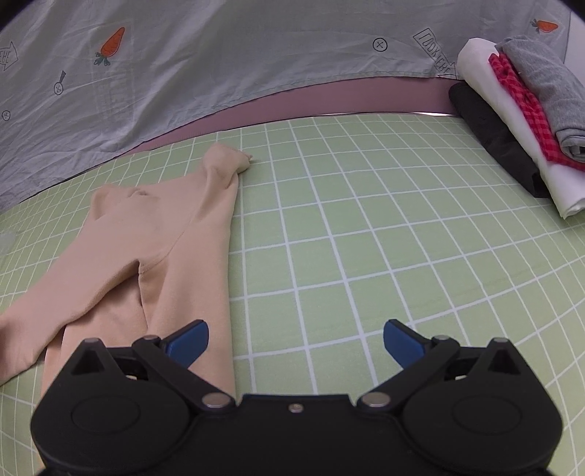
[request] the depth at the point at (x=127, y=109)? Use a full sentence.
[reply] From the viewpoint of this photo, the point at (x=127, y=109) is 13.4 inches away.
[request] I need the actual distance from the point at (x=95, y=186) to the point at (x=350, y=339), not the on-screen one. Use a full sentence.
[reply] In the real scene, the point at (x=95, y=186) and the point at (x=350, y=339) are separated by 17.0 inches, point to point.
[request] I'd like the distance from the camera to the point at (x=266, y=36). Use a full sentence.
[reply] The estimated depth of the point at (x=266, y=36) from the camera is 12.6 inches.
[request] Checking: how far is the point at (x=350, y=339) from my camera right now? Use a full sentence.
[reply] The distance between the lens and the point at (x=350, y=339) is 6.9 inches.
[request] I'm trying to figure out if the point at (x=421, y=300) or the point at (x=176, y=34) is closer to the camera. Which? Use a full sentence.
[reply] From the camera's viewpoint, the closer of the point at (x=421, y=300) and the point at (x=176, y=34) is the point at (x=421, y=300).
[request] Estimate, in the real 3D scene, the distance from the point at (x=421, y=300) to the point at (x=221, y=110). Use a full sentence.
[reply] A straight line from the point at (x=421, y=300) to the point at (x=221, y=110) would be 15.7 inches long.
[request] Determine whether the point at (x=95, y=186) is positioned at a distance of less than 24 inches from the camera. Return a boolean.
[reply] True
